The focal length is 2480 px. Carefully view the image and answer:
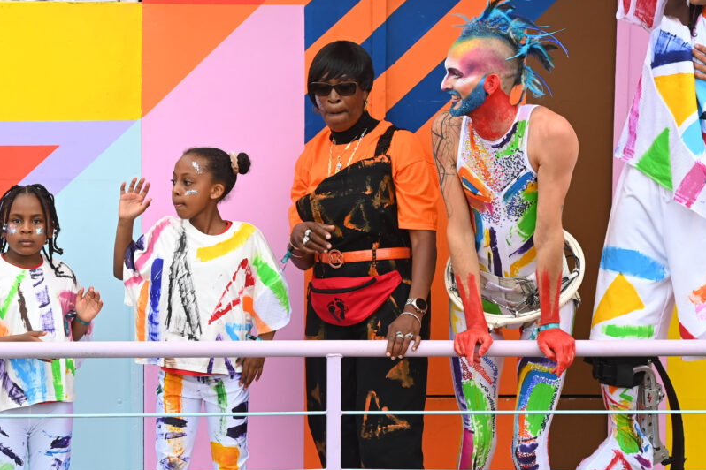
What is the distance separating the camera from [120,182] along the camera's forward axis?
9269 mm

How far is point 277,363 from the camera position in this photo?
9.29m

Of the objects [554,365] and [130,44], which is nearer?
[554,365]

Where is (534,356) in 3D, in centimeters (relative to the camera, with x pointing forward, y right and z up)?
(753, 55, -37)

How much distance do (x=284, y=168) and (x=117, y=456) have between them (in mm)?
1254

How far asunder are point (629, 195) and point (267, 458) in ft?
6.40

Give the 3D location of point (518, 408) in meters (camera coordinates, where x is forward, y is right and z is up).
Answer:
(7.97, 0.53, -0.56)

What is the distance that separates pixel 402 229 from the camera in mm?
8188

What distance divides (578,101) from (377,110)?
0.76 metres

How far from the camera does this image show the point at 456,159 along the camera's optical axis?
310 inches

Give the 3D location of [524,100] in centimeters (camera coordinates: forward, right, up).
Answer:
(834, 57, 45)

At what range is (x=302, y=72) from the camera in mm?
9281

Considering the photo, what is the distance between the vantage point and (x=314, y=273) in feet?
27.3

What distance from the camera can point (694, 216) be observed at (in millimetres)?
7988

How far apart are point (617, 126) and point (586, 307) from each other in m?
0.70

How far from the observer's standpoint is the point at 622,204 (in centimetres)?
820

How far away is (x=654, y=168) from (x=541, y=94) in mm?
780

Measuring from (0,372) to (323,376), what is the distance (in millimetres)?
1073

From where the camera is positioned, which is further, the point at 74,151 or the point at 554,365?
the point at 74,151

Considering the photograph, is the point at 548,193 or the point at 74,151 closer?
the point at 548,193

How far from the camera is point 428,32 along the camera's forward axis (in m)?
9.30
